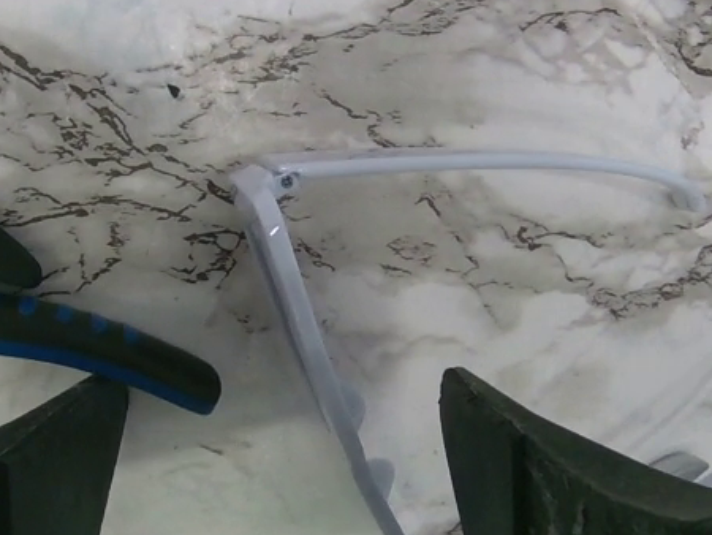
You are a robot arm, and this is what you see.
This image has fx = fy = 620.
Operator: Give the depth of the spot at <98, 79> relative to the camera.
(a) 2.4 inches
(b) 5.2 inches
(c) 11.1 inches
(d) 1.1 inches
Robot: b
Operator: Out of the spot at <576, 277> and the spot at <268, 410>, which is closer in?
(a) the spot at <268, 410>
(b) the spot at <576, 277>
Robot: a
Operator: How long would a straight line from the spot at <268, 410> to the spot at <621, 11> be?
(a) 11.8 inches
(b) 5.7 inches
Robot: b
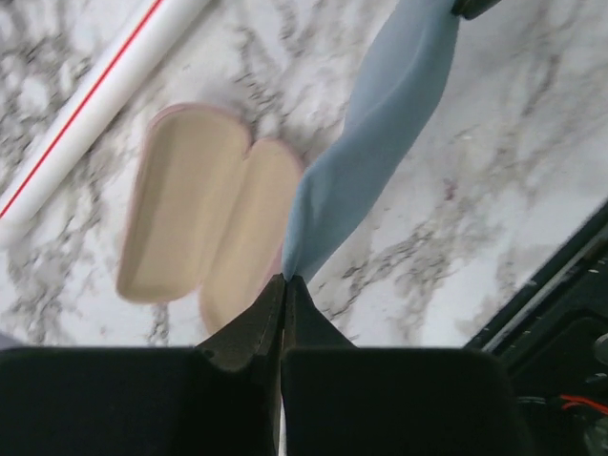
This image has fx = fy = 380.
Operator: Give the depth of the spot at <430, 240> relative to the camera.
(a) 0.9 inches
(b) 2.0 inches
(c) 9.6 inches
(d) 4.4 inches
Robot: c
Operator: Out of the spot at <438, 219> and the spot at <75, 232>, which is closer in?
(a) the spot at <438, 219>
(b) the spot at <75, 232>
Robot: a
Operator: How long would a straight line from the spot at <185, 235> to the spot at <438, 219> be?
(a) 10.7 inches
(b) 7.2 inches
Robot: b
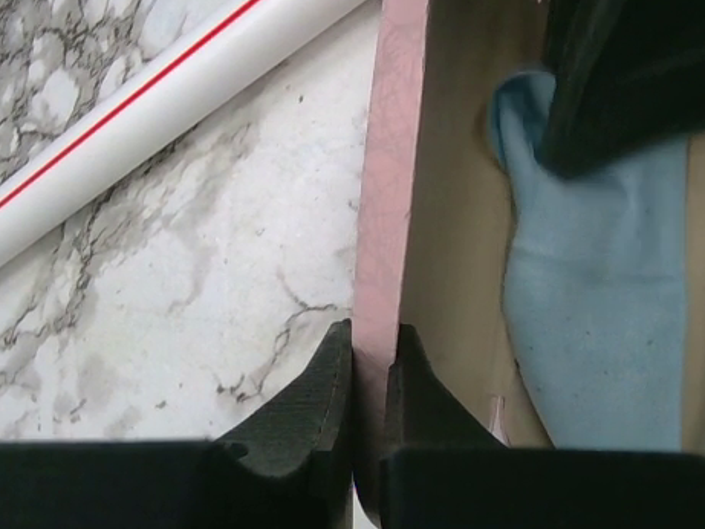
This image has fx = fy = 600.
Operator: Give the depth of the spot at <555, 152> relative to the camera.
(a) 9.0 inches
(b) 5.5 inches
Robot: b
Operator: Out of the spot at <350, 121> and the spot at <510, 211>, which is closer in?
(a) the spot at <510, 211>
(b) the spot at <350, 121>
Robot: a
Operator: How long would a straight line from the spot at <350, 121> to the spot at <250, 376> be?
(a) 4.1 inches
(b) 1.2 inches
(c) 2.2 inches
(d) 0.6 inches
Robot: a
